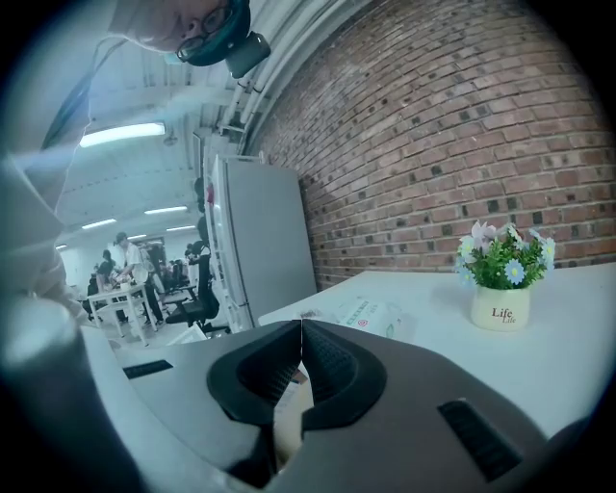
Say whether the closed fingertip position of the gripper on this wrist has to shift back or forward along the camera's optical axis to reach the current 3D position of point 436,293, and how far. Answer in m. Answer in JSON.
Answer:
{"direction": "forward", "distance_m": 0.228}

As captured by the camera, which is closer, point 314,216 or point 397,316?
point 397,316

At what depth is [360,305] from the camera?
28.4cm

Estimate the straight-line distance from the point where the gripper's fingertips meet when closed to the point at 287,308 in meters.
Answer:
0.40

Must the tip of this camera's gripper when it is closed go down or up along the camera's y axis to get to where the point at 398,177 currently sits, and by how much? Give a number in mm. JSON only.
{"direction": "up", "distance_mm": 357}

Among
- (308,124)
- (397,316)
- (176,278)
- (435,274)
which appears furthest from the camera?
(176,278)

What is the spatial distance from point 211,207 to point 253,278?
75.7 cm

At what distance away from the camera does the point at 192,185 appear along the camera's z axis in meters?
2.70

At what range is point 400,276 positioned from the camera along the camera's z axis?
0.54 m

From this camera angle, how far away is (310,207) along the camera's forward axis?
40.36 inches

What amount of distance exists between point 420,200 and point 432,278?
31.2cm

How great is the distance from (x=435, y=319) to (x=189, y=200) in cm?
473.0

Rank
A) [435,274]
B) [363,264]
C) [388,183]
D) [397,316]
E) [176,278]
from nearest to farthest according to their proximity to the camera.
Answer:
[397,316] → [435,274] → [388,183] → [363,264] → [176,278]

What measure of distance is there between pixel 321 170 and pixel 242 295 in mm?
885

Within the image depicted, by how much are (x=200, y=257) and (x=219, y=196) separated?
1.05 meters

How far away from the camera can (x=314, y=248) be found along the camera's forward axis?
1.07 meters

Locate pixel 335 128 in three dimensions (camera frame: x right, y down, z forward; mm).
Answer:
(171, -713, 722)

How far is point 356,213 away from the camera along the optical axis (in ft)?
2.44

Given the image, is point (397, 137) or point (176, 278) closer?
point (397, 137)

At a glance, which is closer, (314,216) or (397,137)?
(397,137)

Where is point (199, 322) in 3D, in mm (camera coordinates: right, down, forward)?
(-1221, 854, 1323)

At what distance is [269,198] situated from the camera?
842 millimetres

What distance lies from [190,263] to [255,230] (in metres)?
3.58

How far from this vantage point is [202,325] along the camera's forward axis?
4.512ft

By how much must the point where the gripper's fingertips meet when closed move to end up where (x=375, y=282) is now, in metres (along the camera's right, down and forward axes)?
(0.291, 0.093, 0.449)

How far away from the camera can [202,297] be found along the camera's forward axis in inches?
50.84

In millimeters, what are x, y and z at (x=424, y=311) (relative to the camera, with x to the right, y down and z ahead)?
(285, 156, 277)
